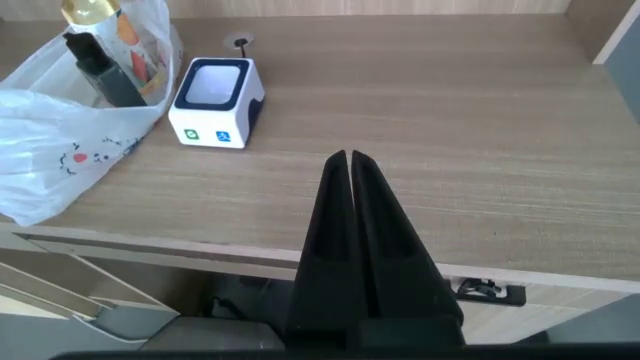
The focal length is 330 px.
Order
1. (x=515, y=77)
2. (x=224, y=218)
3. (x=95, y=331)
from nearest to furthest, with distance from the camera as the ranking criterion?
(x=224, y=218) < (x=515, y=77) < (x=95, y=331)

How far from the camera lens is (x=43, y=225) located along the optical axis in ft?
1.306

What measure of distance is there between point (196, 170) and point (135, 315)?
2.528 feet

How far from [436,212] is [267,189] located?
0.638ft

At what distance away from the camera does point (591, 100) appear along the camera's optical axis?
46.0cm

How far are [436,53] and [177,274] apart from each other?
2.917ft

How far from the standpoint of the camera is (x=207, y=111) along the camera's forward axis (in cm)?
39.9

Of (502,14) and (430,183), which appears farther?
(502,14)

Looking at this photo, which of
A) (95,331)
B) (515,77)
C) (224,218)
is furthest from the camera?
(95,331)

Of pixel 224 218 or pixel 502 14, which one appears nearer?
pixel 224 218

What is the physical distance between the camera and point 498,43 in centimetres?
55.2

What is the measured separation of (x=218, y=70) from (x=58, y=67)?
250 mm

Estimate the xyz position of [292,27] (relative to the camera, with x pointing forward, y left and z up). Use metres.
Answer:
(0.615, 0.050, 0.283)

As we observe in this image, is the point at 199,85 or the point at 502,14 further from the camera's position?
the point at 502,14

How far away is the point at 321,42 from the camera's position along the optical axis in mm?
581

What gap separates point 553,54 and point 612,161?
0.221 m

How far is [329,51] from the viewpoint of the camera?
1.844ft

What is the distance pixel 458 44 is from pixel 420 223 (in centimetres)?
36.8

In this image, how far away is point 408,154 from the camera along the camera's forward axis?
411 mm

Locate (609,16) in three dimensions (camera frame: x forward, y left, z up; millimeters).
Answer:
(481, -431, 238)

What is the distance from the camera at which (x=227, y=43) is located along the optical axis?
0.587 metres

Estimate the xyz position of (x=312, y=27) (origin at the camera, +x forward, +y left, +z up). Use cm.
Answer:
(61.2, 1.2, 28.1)

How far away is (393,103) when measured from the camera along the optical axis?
1.548 feet
